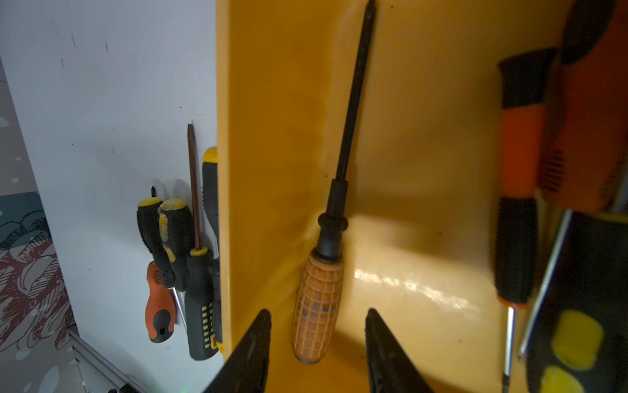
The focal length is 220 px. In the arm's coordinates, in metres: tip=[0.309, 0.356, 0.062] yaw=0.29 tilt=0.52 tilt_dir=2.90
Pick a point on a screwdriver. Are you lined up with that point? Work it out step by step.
Screwdriver: pixel (319, 306)
Where the gripper would land: (336, 287)
Gap right in the image ≈ -0.007 m
Gap up in the image ≈ -0.010 m
Image right, in the arm's axes = (cos(yaw), sin(yaw)) = (cos(0.29), sin(0.29)) = (0.958, 0.286)
Image up, in the arm's axes = (-sin(yaw), cos(yaw)) = (-0.286, 0.958)
Move = gap right × image right + gap up × image up = -0.007 × (0.958, 0.286) + (-0.010) × (-0.286, 0.958) = (-0.004, -0.012) m
Goal = tip + move = (0.309, 0.356) + (-0.004, -0.012) = (0.305, 0.344) m
Length of the move = √((-0.004)² + (-0.012)²) = 0.013 m
Lined up (within 0.02 m)? 0.013 < 0.02, so yes
